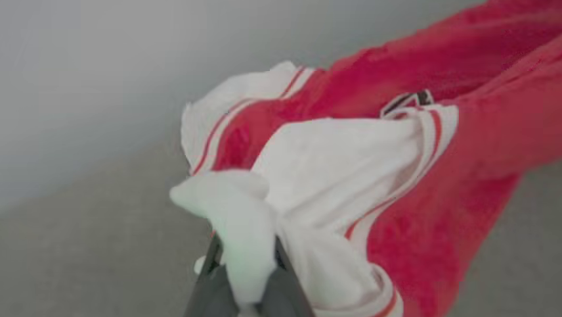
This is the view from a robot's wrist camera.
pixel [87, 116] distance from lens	35 centimeters
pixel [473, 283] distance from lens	22 centimeters
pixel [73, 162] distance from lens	39 centimeters
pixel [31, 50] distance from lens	28 centimeters
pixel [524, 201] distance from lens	25 centimeters
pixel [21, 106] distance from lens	31 centimeters
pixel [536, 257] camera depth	23 centimeters
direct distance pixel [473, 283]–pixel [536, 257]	5 centimeters
